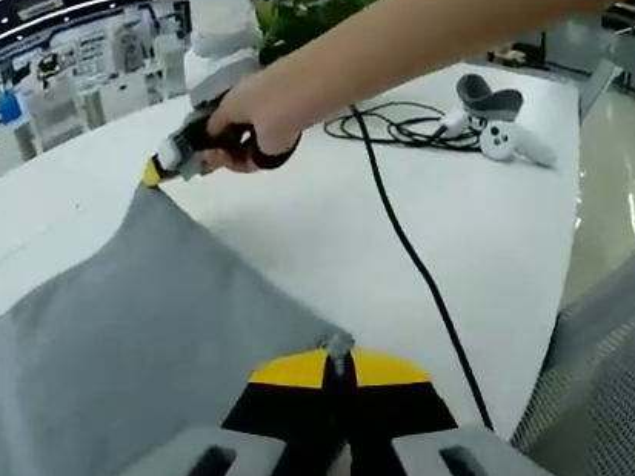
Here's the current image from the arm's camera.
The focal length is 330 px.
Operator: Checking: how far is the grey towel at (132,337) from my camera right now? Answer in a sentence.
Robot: The grey towel at (132,337) lies at roughly 24 cm from the camera.
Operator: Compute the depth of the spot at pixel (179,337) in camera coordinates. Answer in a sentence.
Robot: The spot at pixel (179,337) is at a depth of 25 cm.
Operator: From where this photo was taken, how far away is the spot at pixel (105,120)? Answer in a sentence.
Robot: Along the camera's viewing axis, the spot at pixel (105,120) is 215 cm out.
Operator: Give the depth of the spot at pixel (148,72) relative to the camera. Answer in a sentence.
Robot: The distance between the lens and the spot at pixel (148,72) is 225 cm.
